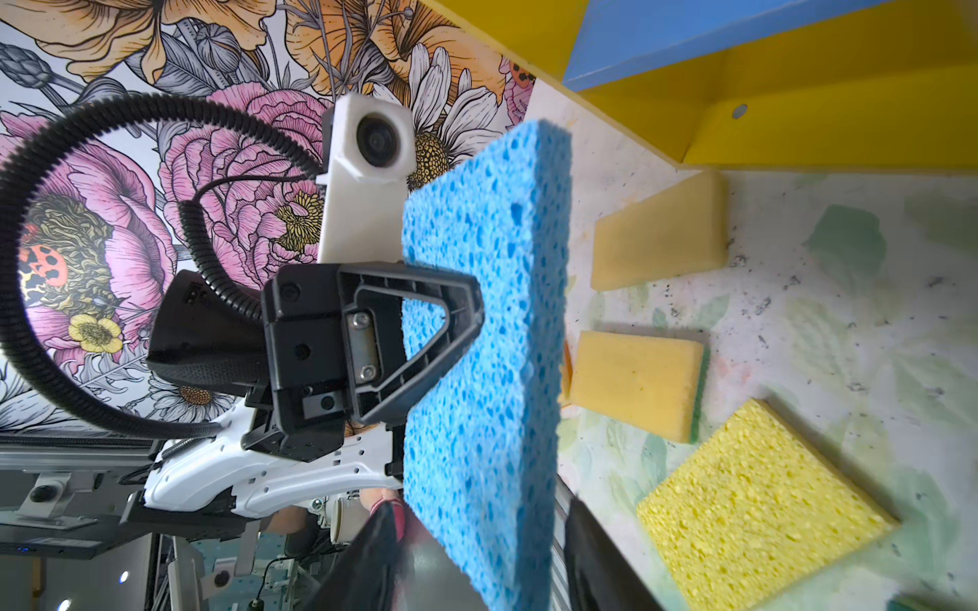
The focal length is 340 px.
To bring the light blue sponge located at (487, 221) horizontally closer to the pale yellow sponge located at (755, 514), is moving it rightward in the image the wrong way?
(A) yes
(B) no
(B)
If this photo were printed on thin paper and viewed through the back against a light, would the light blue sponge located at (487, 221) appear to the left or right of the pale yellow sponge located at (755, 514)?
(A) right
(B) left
(A)
